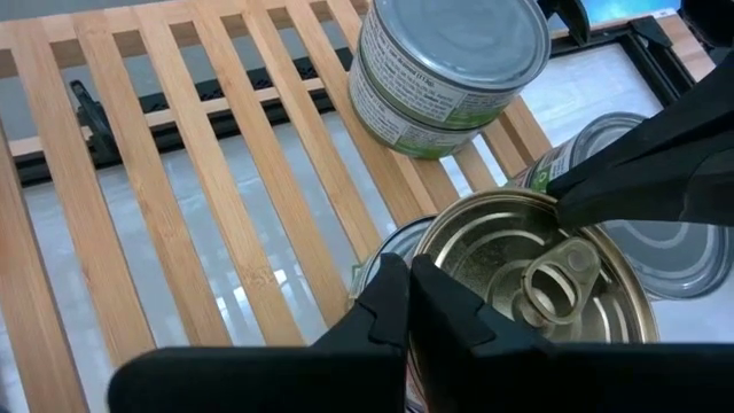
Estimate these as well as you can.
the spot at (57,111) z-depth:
17.2 centimetres.
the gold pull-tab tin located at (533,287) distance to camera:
12.3 centimetres.
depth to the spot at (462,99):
15.7 centimetres.
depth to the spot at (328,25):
23.7 centimetres.
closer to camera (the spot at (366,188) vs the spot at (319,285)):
The spot at (319,285).
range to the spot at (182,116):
18.9 centimetres.
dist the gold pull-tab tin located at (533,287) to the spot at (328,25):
20.1 centimetres.
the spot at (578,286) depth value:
12.2 centimetres.
